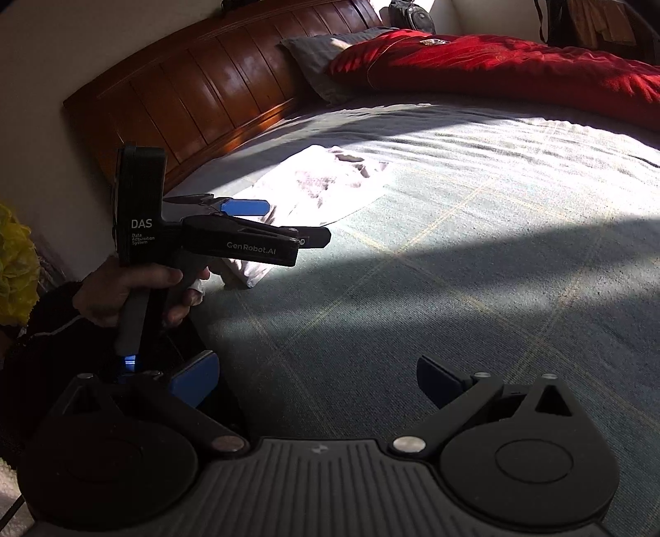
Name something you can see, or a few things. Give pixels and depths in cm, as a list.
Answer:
- bedspread (454,289): 23.4 cm
- wooden headboard (198,95): 90.2 cm

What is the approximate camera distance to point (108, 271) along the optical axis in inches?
7.80

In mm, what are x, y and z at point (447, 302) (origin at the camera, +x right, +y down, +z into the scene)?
(100, 14, 228)

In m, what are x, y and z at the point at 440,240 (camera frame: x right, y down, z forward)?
(0.117, -0.043, 0.280)

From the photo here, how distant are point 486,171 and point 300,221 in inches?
9.91

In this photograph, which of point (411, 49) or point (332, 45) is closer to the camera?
point (411, 49)

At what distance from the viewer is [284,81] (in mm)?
1037

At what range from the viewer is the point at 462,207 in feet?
1.00

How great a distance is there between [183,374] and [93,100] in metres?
1.17

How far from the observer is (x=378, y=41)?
0.87 meters

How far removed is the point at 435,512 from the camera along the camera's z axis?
3.7 centimetres

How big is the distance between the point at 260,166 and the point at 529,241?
0.60 meters

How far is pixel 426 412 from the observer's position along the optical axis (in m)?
0.17

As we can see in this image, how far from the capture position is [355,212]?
37.2cm

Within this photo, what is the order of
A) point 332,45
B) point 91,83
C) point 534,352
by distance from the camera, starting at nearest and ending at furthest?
point 534,352, point 91,83, point 332,45

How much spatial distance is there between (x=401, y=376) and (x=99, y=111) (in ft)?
3.88

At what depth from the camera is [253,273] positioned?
342 mm

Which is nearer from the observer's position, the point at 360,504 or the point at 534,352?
the point at 360,504
